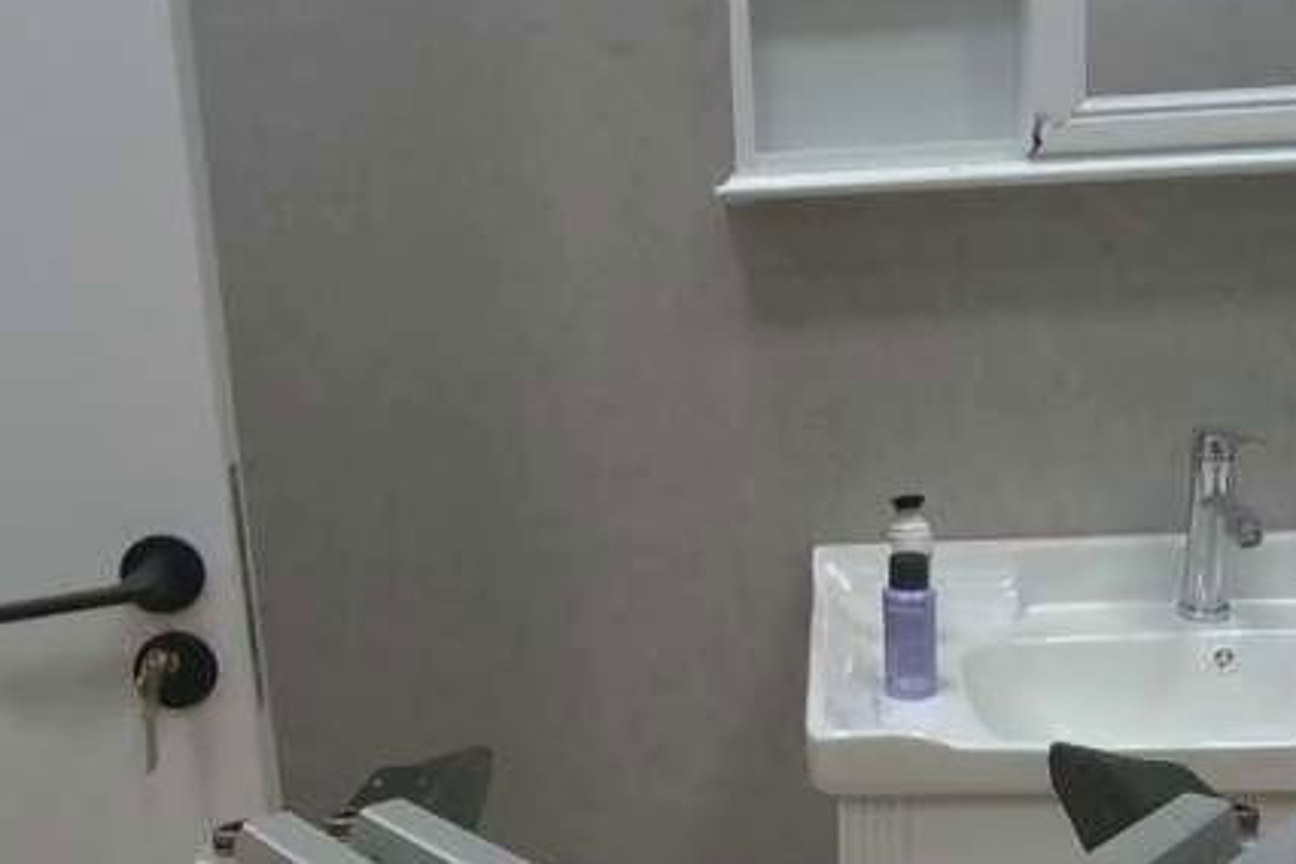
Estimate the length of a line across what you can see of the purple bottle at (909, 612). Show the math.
True span ≈ 12.8 cm
Edge pixels: (909, 552), (909, 698)
Apparent span = 698 - 552 = 146 px
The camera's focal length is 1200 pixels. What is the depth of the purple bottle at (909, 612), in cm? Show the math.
Distance from the camera = focal length · true span / apparent span = 1200 · 12.8 / 146 = 105.2 cm
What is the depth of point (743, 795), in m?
1.378
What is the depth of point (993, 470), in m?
1.279
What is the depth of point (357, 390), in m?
1.330
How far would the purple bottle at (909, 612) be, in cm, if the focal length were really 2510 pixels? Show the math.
Distance from the camera = focal length · true span / apparent span = 2510 · 12.8 / 146 = 220.1 cm
